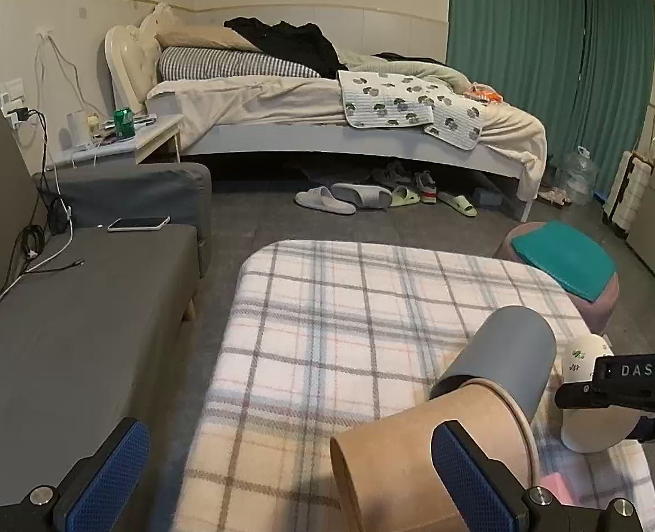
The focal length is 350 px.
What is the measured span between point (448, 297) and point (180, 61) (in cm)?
175.9

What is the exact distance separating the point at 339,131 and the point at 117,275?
1.156 m

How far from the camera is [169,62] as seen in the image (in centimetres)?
143.1

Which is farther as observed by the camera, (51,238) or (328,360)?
(51,238)

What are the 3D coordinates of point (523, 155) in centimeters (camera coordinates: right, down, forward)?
(100.1, -60.0, 151.0)

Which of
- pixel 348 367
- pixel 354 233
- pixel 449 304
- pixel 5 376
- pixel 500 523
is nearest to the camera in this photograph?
pixel 500 523

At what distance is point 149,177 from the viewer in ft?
2.590

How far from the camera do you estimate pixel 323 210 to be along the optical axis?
1.567m

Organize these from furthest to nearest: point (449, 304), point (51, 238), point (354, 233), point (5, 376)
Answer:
point (354, 233)
point (51, 238)
point (5, 376)
point (449, 304)

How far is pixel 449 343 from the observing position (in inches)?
11.25

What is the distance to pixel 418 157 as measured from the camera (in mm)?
1563

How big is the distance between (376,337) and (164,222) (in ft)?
2.364

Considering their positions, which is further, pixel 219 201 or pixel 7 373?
pixel 219 201

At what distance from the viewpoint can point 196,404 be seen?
0.724 metres

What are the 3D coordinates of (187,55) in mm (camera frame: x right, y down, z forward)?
(-664, -1120, 1443)

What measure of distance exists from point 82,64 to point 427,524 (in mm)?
1660

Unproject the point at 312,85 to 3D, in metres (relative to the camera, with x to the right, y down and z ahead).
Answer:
(-0.046, -0.817, 1.413)

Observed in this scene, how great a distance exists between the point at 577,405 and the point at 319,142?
4.892 ft

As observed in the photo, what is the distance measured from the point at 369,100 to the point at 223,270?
962mm

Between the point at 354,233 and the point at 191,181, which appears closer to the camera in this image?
the point at 191,181

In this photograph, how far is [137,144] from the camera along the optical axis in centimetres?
95.4

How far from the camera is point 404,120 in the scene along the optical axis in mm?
1446

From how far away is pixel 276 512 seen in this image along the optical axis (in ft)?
0.525
